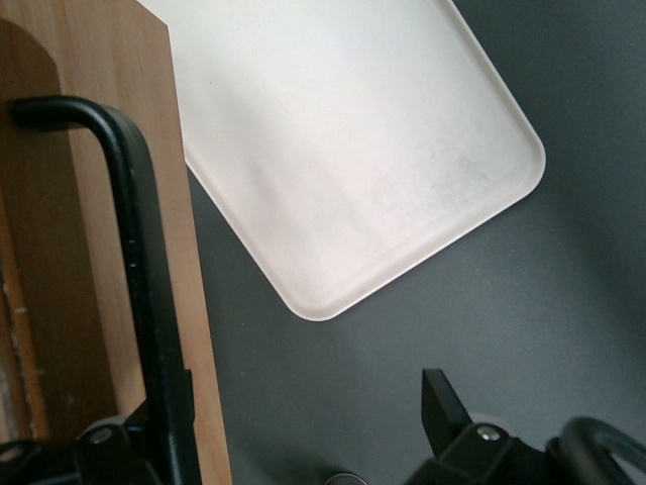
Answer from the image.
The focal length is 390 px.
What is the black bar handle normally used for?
Pulling something open
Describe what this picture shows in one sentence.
A pale tray with rounded corners lies on a dark grey surface, beside a wooden panel with a black handle and some black gripper parts at the bottom edge.
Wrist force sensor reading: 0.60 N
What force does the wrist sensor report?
0.60 N
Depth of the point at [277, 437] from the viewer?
Approximately 41.6cm.
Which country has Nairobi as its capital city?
Kenya
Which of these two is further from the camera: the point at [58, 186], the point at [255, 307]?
The point at [255, 307] sits farther back.
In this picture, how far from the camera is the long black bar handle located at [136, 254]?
It's about 10.3cm away.
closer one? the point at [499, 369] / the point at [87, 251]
The point at [87, 251] is closer to the camera.
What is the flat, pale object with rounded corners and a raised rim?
A tray
